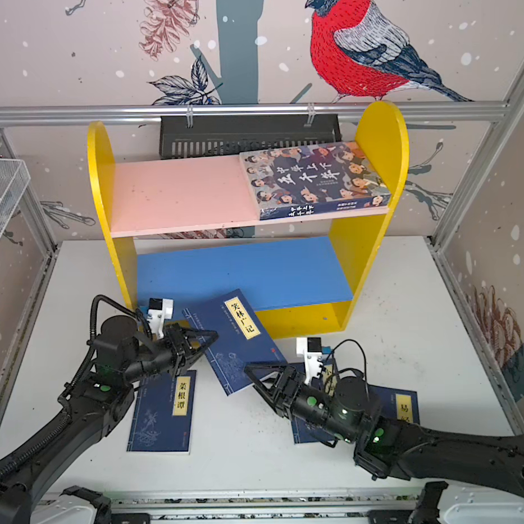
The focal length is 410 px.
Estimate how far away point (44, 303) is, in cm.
109.9
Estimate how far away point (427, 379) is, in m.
0.949
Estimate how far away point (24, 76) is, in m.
0.893
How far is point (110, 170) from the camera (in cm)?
79.7
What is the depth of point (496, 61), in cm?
87.4
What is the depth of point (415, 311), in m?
1.080
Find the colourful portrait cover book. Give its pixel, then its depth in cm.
(322, 178), 73.4 cm
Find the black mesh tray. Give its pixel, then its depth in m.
(207, 136), 0.962 m
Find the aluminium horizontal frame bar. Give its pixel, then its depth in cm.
(3, 114), 91.9 cm
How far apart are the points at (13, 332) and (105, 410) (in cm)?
62.9
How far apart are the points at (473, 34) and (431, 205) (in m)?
0.454
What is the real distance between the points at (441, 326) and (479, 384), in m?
0.165
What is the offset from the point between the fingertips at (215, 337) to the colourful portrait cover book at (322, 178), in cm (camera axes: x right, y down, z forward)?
19.3, -29.2, -4.0
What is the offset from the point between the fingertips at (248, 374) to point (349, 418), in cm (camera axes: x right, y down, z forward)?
14.1, 3.2, -14.3
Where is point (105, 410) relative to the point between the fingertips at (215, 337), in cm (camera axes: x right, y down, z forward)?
-15.7, 7.9, -17.9
